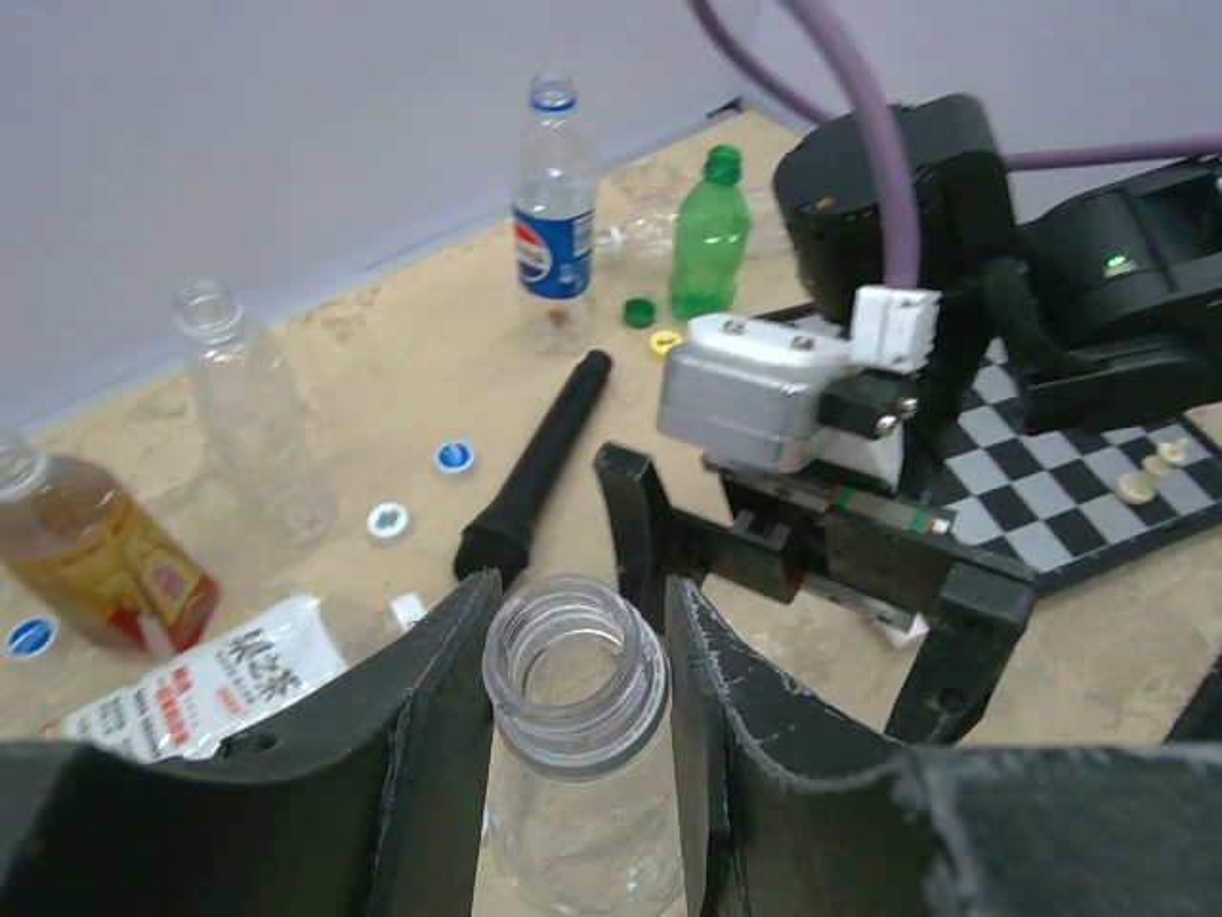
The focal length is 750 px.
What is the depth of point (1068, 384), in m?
0.240
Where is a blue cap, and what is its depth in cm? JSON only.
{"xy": [455, 457], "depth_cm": 56.6}
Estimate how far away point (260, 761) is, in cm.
6.4
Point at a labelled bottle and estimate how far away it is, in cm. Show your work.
Location: (79, 539)
Edge pixels: (40, 595), (135, 500)
Apparent span = √((135 − 40)² + (595 − 500)²) = 134 px
True span ≈ 6.6 cm
Distance = focal length × true span / apparent span = 750 × 6.6 / 134 = 36.9 cm
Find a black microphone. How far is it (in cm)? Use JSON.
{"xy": [499, 535], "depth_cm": 48.8}
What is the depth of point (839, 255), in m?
0.233
